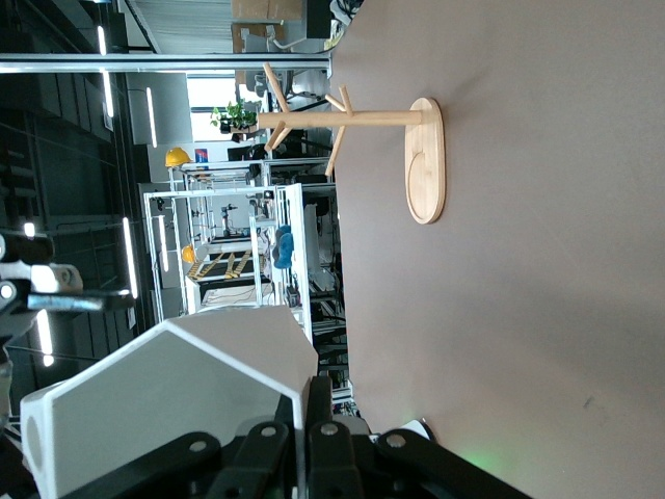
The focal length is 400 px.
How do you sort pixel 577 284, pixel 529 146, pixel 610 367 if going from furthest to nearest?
pixel 529 146 > pixel 577 284 > pixel 610 367

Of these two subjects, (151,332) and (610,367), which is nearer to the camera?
(151,332)

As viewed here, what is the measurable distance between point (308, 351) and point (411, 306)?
712mm

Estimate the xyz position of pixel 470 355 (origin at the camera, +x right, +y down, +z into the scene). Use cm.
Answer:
(21.7, 16.7, 64.4)

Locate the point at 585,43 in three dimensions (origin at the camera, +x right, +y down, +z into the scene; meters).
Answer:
(0.238, -0.198, 0.379)

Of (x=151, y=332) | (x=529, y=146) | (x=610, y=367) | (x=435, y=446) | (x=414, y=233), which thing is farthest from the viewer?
(x=414, y=233)

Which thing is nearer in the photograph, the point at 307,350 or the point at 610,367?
the point at 307,350

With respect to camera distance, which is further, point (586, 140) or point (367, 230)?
point (367, 230)

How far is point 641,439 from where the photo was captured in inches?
14.17

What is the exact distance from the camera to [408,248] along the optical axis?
2.782 ft

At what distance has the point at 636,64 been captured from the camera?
13.12 inches

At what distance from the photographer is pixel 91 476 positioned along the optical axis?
142 mm

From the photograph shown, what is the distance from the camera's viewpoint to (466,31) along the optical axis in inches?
22.34

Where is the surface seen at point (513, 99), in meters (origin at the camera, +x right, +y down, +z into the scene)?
(0.217, -0.184, 0.484)

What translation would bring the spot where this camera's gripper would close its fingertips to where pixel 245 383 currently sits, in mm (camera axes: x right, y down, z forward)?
(-32, 3, 28)

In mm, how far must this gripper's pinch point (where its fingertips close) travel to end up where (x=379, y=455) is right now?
61

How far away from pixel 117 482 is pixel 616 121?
435 millimetres

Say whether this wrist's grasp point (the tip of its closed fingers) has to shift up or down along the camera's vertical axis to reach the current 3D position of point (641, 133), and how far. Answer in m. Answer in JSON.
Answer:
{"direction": "up", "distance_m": 0.158}

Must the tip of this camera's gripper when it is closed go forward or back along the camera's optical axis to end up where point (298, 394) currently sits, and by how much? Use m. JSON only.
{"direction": "back", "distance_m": 0.031}

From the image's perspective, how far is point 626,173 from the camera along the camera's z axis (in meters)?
0.35

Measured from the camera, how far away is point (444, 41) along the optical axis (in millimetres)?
627

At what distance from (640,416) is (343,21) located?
110.4 centimetres

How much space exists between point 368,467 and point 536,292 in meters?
0.44

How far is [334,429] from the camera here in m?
0.12

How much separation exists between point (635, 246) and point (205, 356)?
0.37 meters

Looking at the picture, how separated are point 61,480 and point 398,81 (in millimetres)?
835

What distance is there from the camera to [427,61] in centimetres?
68.7
